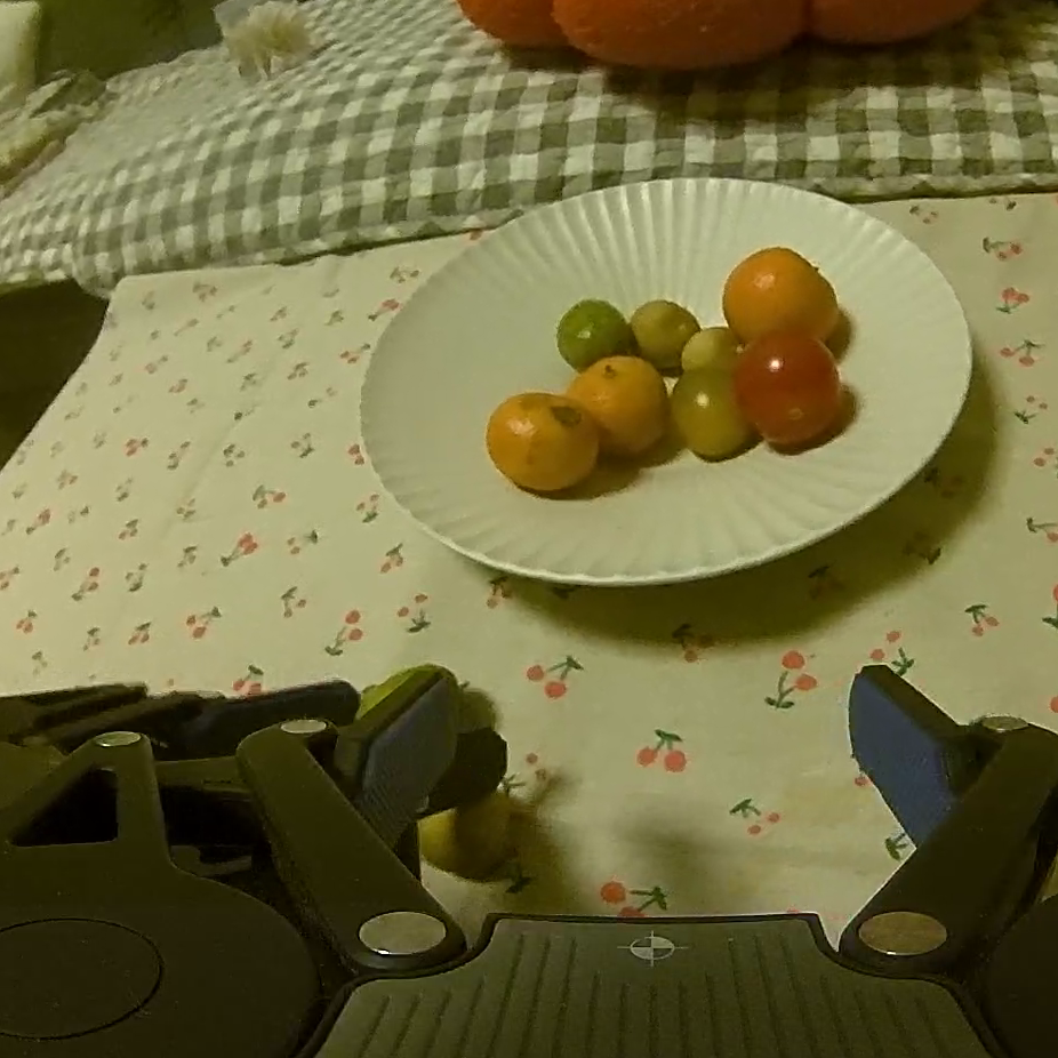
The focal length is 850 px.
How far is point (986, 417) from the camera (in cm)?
29.1
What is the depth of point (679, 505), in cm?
26.7
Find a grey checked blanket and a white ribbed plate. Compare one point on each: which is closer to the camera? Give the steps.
Grey checked blanket: at (409, 125), depth ≈ 44.4 cm
White ribbed plate: at (472, 342), depth ≈ 32.3 cm
Depths: 32.3 < 44.4
Answer: white ribbed plate
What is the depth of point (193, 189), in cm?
47.5
